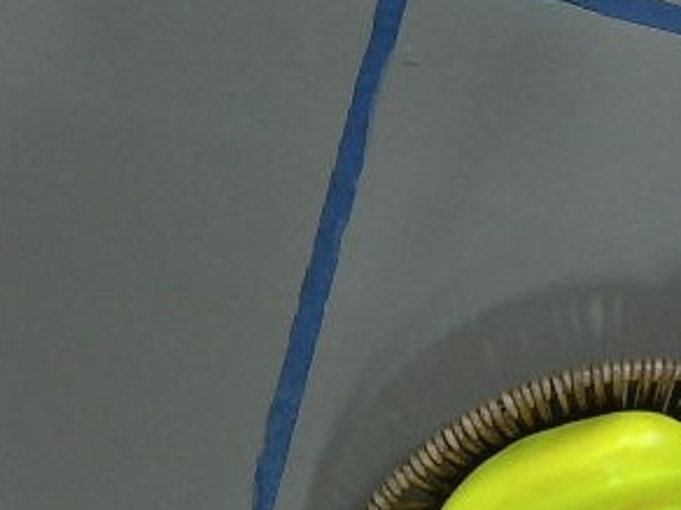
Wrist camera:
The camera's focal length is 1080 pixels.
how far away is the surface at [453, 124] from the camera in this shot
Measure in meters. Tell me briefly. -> Roughly 0.371 m from the viewpoint.
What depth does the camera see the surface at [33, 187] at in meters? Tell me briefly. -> Around 0.379 m.
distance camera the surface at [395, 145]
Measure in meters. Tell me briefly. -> Approximately 0.373 m.
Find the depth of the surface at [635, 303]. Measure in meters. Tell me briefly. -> Approximately 0.375 m.
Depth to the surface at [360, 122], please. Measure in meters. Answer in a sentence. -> I'd say 0.372 m.
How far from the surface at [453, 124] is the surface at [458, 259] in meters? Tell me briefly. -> Close to 0.047 m.
